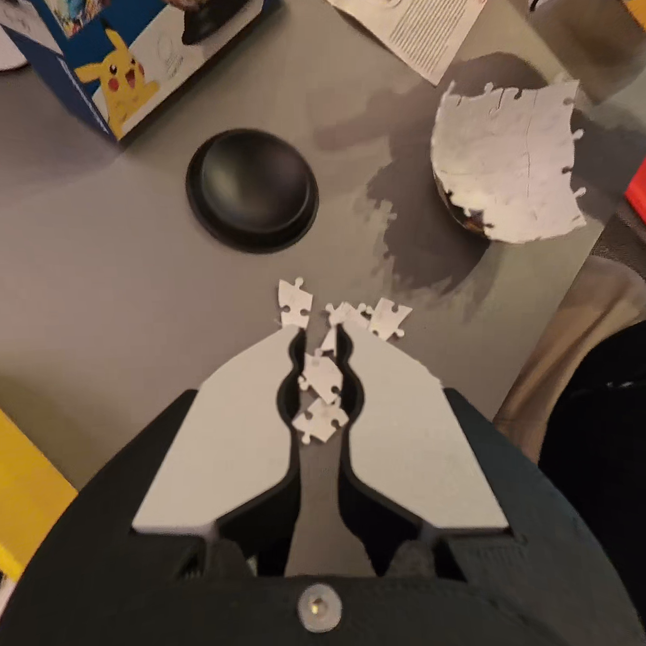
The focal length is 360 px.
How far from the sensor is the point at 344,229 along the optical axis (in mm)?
278

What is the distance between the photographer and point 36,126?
0.784 feet

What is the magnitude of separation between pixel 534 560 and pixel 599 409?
0.885ft

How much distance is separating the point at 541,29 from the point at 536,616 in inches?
19.09

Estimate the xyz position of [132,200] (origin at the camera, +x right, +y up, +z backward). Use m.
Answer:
(-0.124, 0.078, -0.244)

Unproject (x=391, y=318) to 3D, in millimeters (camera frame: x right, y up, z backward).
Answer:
(51, 2, -271)

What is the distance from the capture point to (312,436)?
24.0 centimetres

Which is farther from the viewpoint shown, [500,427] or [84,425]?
[500,427]

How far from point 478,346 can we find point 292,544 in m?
0.201

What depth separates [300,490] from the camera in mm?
74

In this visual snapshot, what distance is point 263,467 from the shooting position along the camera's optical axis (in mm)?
70

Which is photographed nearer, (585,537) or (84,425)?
(585,537)

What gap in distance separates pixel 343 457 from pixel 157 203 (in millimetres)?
234

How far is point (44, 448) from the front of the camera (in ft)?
0.662

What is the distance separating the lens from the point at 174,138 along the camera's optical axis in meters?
0.260

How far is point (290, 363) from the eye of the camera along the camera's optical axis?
0.337ft

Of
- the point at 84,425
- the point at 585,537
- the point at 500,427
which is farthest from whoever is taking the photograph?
the point at 500,427

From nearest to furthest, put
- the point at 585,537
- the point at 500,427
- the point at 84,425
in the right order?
the point at 585,537, the point at 84,425, the point at 500,427

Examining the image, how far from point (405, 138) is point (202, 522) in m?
0.320

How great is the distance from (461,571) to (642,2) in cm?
57.6

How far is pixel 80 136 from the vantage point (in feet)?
0.802

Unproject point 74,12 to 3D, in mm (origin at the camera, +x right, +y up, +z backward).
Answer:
(-117, 144, -185)
